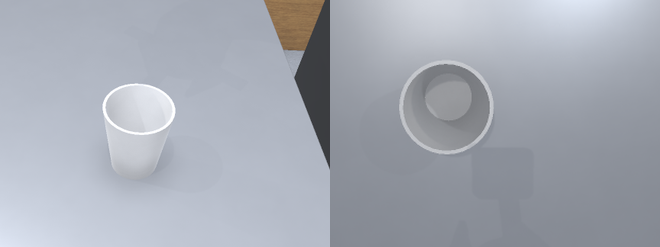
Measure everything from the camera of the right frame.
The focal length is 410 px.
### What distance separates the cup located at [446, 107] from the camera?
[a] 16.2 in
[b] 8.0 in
a

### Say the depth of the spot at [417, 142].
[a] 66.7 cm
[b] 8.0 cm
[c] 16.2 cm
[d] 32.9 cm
d

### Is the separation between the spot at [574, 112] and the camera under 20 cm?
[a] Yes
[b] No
b

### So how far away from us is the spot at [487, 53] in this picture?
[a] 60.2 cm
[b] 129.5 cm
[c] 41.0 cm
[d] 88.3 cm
c

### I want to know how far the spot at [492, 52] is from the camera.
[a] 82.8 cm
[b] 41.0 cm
b

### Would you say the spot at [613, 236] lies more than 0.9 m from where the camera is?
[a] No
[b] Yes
a

